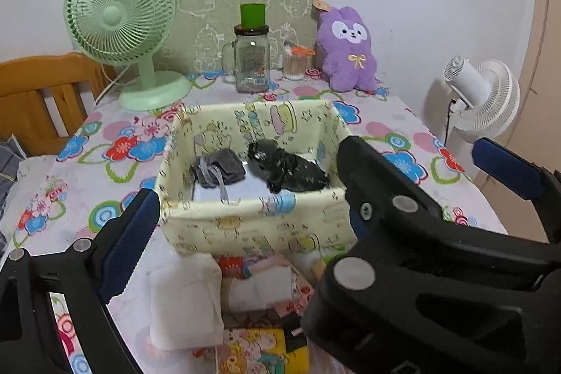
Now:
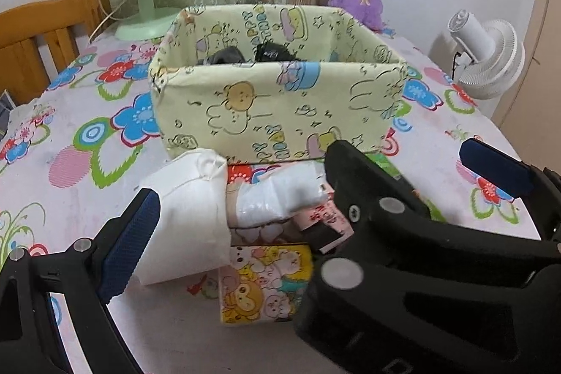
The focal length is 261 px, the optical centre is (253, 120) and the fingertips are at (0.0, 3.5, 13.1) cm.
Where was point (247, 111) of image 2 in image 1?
[236, 229]
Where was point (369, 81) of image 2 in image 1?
[340, 203]
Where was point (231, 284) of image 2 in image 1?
[224, 355]
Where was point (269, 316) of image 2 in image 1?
out of view
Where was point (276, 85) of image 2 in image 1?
[259, 214]
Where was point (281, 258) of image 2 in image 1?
[261, 338]
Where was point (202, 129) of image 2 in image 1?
[200, 240]
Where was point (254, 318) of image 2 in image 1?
out of view
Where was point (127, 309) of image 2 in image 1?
[147, 366]
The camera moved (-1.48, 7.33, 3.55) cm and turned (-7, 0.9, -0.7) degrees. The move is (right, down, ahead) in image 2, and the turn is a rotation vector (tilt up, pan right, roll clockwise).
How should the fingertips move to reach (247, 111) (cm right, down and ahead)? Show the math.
In image 1: (236, 229)
Lens distortion: too large to triangulate
Estimated depth: about 18.3 cm
Right of the camera = (x - centre x) * depth / focal length = (247 - 253) * 18.3 / 261 = -0.4 cm
Down from the camera = (y - centre y) * depth / focal length = (111 - 120) * 18.3 / 261 = -0.6 cm
Offset = (right, down, depth) - fingertips = (-0.4, -0.6, 18.3) - (0.0, 3.5, 13.1) = (-0.4, -4.1, 5.2) cm
Between the fingers? no
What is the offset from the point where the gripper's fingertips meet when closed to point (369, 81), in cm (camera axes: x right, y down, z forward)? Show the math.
In image 1: (340, 203)
Lens distortion: too large to triangulate
Estimated depth: about 17.4 cm
Right of the camera: about 8.4 cm
Down from the camera: about -2.8 cm
Offset = (right, down, depth) - fingertips = (8.4, -2.8, 17.4) - (0.0, 3.5, 13.1) = (8.4, -6.3, 4.3) cm
Between the fingers? no
